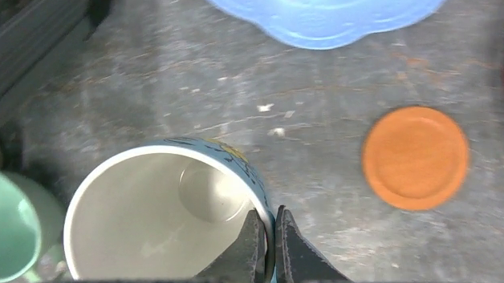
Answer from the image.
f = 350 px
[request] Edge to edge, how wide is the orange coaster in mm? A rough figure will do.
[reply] 90
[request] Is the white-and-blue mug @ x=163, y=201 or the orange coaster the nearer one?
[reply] white-and-blue mug
